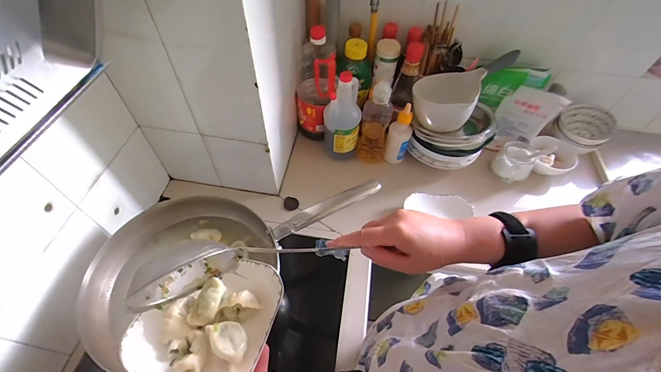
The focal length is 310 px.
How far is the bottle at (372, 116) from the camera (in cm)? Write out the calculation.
Edge pixels: (383, 80), (368, 162)
Actual size ~ 20.6 cm
Size in pixels = sqrt((383 - 368)**2 + (162 - 80)**2) = 83 px
Distance from the camera = focal length * actual size / size in pixels = 310 * 20.6 / 83 = 76.9 cm
